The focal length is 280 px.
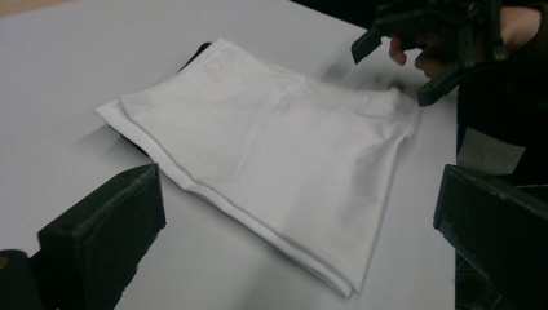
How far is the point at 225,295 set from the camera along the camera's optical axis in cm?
16.4

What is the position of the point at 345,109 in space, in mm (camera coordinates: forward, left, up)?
(292, -74, 48)

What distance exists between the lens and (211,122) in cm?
24.8

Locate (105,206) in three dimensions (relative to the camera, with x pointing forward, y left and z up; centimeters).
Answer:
(6.3, 3.8, -1.1)

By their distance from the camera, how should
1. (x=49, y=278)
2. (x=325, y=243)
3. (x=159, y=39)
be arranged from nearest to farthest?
(x=49, y=278) → (x=325, y=243) → (x=159, y=39)

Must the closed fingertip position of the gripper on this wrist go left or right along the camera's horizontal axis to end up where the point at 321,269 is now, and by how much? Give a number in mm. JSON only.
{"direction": "right", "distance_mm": 21}

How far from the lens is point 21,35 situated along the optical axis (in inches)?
11.67

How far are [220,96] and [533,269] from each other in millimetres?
251

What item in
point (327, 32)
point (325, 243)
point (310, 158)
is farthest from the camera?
point (327, 32)

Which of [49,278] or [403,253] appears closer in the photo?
[49,278]

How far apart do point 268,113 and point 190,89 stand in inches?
3.04

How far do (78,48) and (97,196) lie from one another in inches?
12.30

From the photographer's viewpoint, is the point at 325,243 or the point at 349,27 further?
the point at 349,27

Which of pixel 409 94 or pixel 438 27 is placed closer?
pixel 438 27

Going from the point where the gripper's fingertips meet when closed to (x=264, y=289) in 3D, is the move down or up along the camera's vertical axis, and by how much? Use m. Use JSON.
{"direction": "down", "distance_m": 0.075}

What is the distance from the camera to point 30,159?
199mm

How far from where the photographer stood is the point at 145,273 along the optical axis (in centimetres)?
16.4

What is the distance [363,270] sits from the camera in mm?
189

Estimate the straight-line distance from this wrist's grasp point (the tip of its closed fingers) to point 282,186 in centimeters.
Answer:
10.9

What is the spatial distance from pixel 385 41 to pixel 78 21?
0.438m

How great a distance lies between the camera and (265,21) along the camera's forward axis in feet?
1.418

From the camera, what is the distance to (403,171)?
264 mm

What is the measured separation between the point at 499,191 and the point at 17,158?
27.1cm

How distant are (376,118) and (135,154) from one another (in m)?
0.228

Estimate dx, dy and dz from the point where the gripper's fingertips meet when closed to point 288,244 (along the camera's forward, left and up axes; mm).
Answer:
(77, 0, -53)

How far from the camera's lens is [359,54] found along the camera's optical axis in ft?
1.067

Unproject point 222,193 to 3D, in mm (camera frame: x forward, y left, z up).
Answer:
(203, 37, -27)
